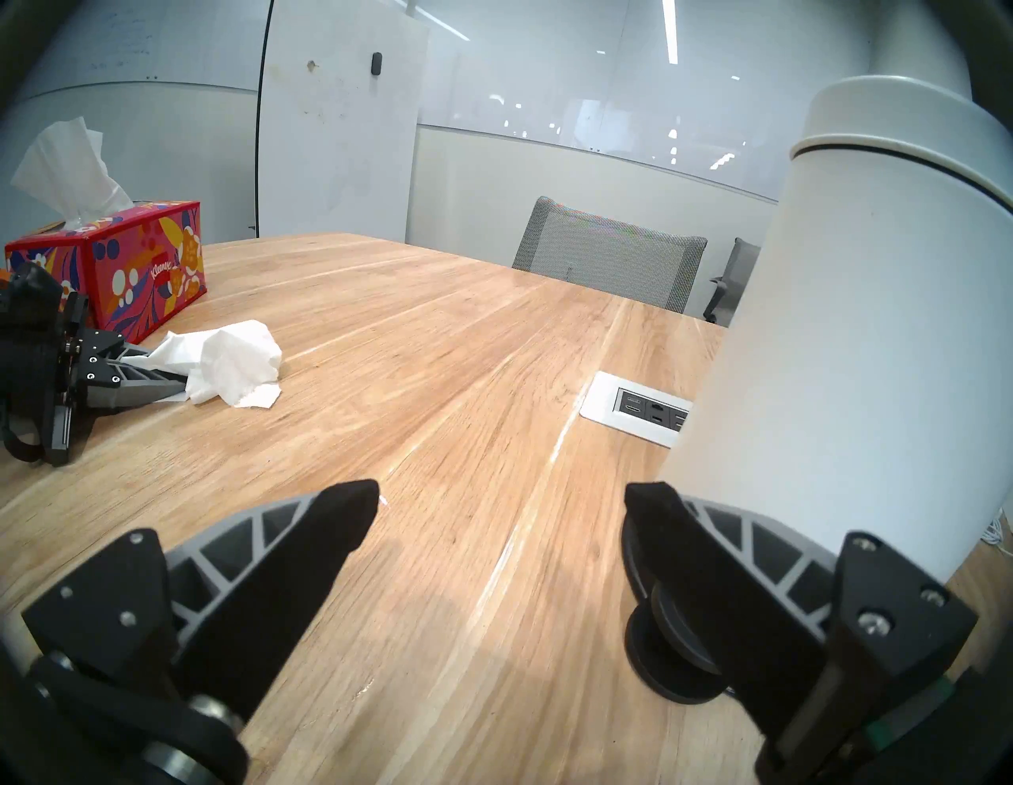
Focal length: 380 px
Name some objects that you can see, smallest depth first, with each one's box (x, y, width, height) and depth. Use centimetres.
gray mesh office chair: [512, 197, 195, 116]; 98.9 cm
whiteboard: [256, 0, 171, 242]; 180.7 cm
whiteboard: [414, 0, 457, 199]; 186.2 cm
gray mesh office chair: [704, 238, 57, 89]; 203.0 cm

